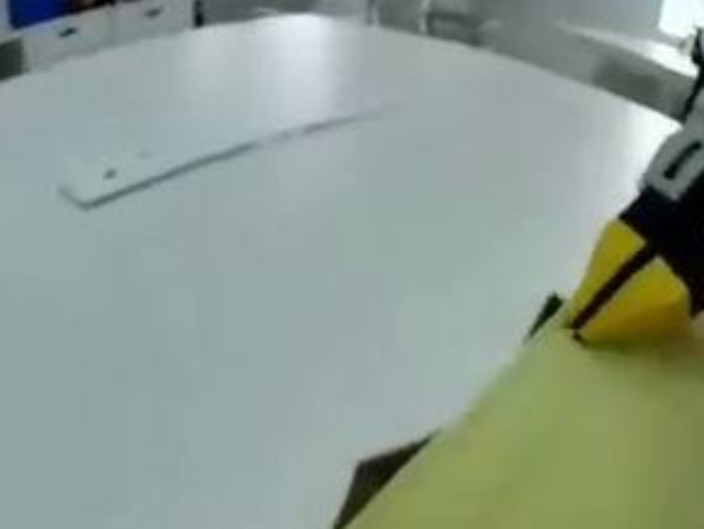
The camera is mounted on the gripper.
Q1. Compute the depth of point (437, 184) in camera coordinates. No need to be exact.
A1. 323 mm

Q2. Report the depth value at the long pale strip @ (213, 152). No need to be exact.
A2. 344 mm

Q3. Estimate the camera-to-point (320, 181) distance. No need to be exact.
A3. 313 mm

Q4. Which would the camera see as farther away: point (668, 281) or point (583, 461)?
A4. point (668, 281)

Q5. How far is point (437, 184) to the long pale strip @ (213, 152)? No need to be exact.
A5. 151 mm

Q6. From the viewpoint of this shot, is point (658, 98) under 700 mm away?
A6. nope

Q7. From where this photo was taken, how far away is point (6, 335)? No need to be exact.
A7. 186 mm

